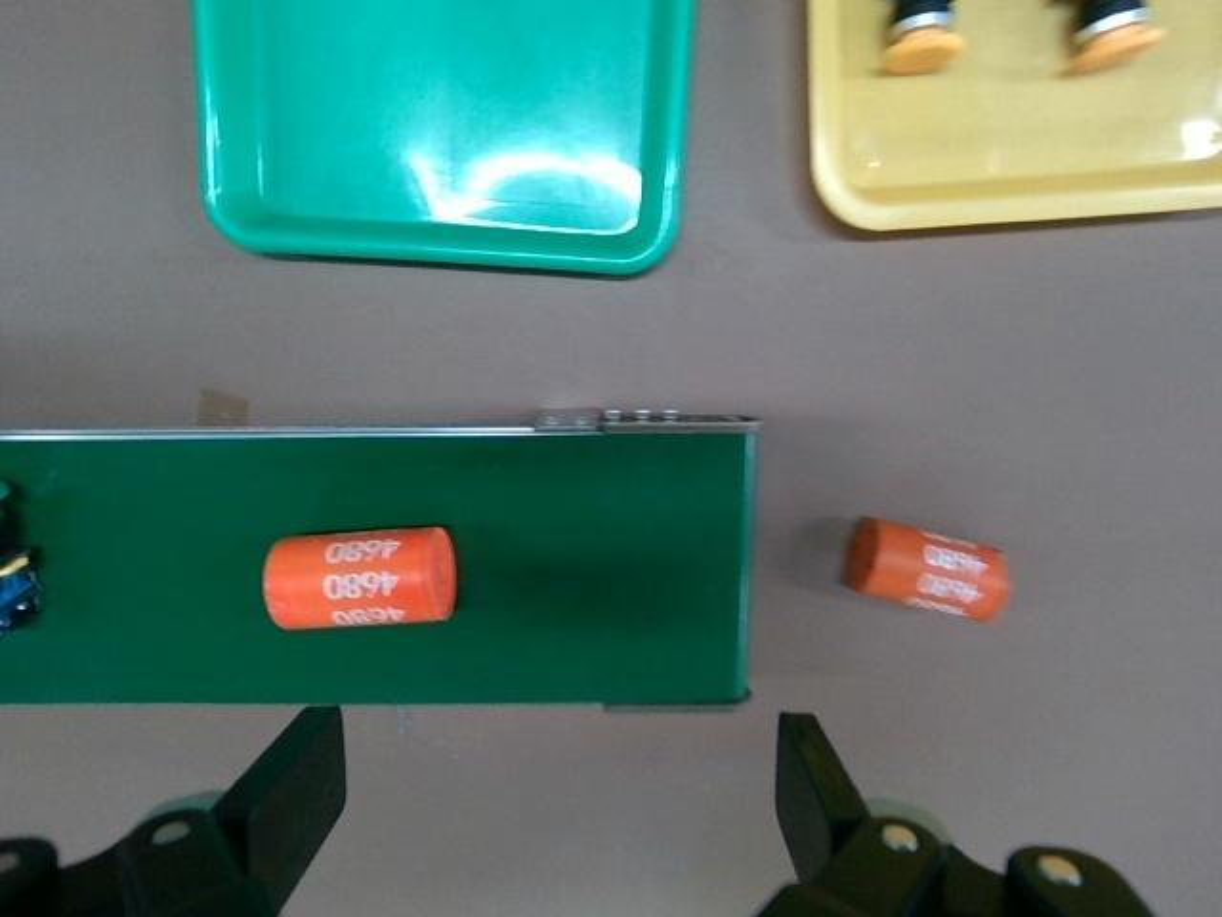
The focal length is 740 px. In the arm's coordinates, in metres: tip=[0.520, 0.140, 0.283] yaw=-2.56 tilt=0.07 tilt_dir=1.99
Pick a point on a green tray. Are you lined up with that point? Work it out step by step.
Green tray: pixel (440, 115)
Where the gripper would land: (595, 500)
Offset right in the image ~ -0.083 m
Offset up in the image ~ 0.201 m
Image right, in the arm's axes = (cos(yaw), sin(yaw)) = (cos(-2.56), sin(-2.56)) = (-0.836, -0.549)
Image up, in the arm's axes = (-sin(yaw), cos(yaw)) = (0.549, -0.836)
Move = offset right * image right + offset up * image up = -0.083 * (-0.836, -0.549) + 0.201 * (0.549, -0.836) = (0.180, -0.122) m
Target = tip + move = (0.520, 0.140) + (0.180, -0.122) = (0.700, 0.018) m
Distance to move = sqrt(0.180**2 + (-0.122)**2) = 0.217 m
Lined up (within 0.02 m)? 0.217 >= 0.02, so no
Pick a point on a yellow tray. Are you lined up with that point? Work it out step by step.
Yellow tray: pixel (1012, 180)
Where the gripper would land: (595, 500)
Offset right in the image ~ 0.231 m
Offset up in the image ~ 0.164 m
Image right, in the arm's axes = (cos(yaw), sin(yaw)) = (cos(-2.56), sin(-2.56)) = (-0.836, -0.549)
Image up, in the arm's axes = (-sin(yaw), cos(yaw)) = (0.549, -0.836)
Move = offset right * image right + offset up * image up = 0.231 * (-0.836, -0.549) + 0.164 * (0.549, -0.836) = (-0.103, -0.264) m
Target = tip + move = (0.520, 0.140) + (-0.103, -0.264) = (0.417, -0.124) m
Distance to move = sqrt((-0.103)**2 + (-0.264)**2) = 0.283 m
Lined up (within 0.02 m)? 0.283 >= 0.02, so no
